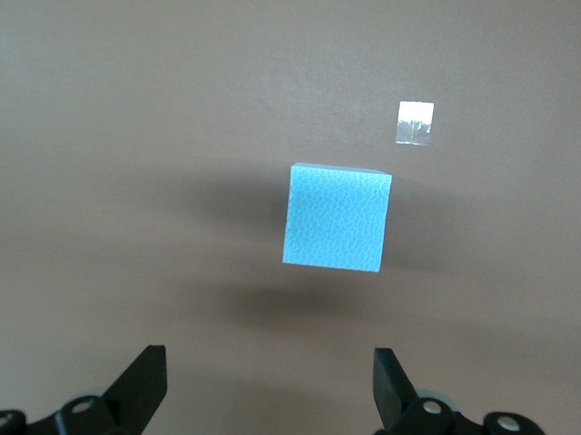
The surface at [50, 250] appears at a camera distance of 30 cm.
Along the camera's viewing axis, the surface at [243, 284] is 29 cm out.
The camera's distance to the surface at [246, 321] comes out to 30 cm.
As the crow flies, the surface at [50, 250] to the surface at [246, 321] is 18 cm.
From where the picture was taken, the surface at [561, 315] is about 28 cm away.
